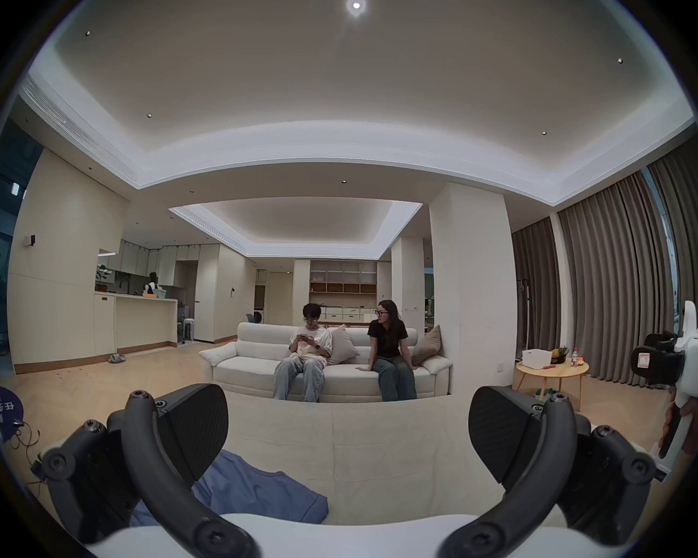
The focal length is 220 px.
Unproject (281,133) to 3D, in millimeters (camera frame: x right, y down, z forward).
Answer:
(-694, -1493, 1824)

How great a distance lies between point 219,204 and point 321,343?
297.0cm

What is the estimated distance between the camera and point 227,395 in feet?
3.223

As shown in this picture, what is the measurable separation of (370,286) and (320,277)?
1400 mm

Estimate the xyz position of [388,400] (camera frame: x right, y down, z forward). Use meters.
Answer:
(0.359, 1.097, 1.729)

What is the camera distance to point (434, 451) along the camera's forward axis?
22.45 inches

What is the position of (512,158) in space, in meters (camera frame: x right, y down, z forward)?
(1.953, -1.455, 1.841)

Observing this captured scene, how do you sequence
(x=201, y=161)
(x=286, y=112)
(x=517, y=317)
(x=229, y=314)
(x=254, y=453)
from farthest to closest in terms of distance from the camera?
(x=229, y=314) > (x=517, y=317) > (x=201, y=161) > (x=286, y=112) > (x=254, y=453)

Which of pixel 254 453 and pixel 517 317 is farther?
pixel 517 317

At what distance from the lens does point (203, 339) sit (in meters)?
4.201

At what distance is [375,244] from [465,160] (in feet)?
11.583

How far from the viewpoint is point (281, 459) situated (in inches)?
20.85

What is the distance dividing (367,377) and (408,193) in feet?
6.909

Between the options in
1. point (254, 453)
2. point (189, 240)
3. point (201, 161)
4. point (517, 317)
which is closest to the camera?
point (254, 453)

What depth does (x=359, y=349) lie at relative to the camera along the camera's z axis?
96.09 inches

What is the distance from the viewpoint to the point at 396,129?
177.9 cm

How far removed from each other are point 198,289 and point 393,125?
5.134m

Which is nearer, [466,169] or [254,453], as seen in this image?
[254,453]

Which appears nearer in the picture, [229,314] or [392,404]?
[392,404]

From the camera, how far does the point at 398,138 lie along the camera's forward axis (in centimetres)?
190.4

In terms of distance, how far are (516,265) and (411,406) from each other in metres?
3.705

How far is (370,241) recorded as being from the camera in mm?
5375

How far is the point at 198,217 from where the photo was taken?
3.313 meters
